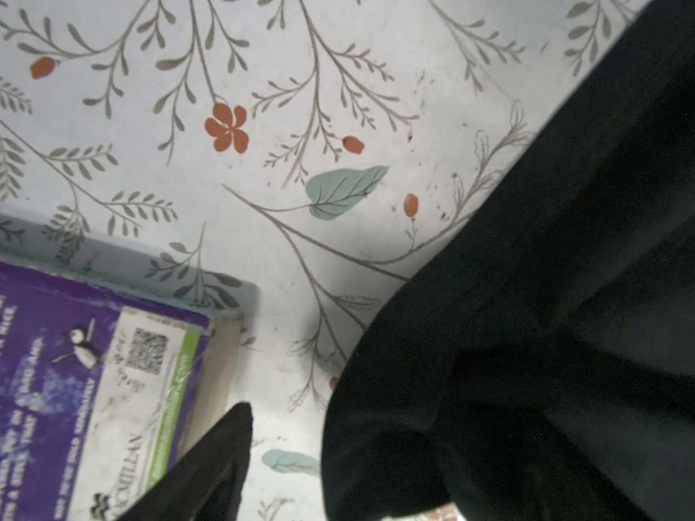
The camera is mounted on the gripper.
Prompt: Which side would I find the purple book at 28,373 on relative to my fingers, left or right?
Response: left

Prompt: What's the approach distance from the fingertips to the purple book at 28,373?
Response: approx. 15 mm

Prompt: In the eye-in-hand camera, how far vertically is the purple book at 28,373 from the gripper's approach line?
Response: up 4 mm

